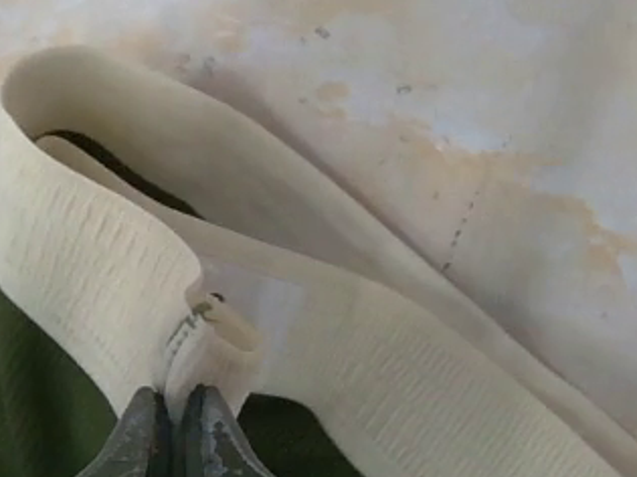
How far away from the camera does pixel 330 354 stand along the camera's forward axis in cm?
18.3

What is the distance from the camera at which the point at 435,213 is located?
0.188m

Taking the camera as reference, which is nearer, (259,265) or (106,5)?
(259,265)

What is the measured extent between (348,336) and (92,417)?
0.065 metres

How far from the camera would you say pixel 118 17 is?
211mm

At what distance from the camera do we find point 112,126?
190 mm

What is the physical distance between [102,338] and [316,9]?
87 mm

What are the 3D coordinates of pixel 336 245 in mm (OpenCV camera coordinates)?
(3, 2, 190)

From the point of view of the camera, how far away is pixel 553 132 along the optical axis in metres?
0.178

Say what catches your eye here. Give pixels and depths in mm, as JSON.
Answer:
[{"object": "cream waistband", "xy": [399, 340], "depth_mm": 182}]

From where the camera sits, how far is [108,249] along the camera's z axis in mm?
148

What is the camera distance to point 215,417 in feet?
0.403

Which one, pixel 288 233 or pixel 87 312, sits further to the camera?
pixel 288 233

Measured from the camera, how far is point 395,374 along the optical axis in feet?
0.602

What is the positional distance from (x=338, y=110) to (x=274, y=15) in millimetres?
26

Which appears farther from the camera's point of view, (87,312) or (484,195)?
(484,195)

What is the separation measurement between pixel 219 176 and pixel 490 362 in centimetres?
6.9

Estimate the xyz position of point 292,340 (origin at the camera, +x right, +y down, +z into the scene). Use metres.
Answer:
(-0.006, 0.021, 0.178)
